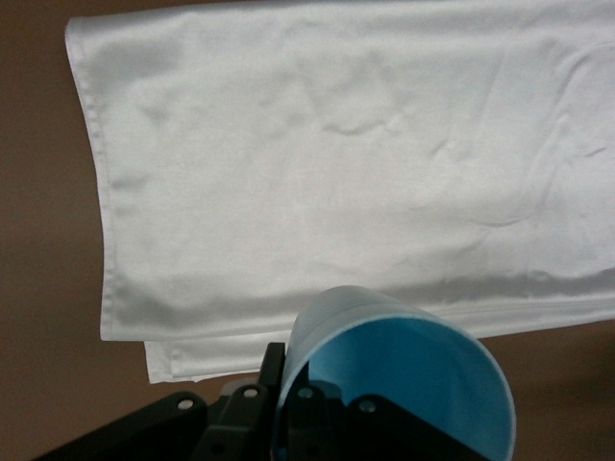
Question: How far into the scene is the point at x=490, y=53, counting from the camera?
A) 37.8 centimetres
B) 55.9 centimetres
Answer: A

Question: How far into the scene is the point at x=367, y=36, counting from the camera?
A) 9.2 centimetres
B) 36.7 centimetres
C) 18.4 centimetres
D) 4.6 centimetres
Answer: B

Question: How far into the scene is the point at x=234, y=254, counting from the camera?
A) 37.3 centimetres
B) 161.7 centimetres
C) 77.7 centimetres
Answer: A

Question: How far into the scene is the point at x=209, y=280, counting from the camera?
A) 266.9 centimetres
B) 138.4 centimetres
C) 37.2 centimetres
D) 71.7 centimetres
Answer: C

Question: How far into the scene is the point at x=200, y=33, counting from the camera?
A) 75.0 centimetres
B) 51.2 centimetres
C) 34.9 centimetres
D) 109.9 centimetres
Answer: C

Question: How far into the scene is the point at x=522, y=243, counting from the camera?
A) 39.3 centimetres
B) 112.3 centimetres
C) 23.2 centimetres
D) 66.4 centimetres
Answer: A

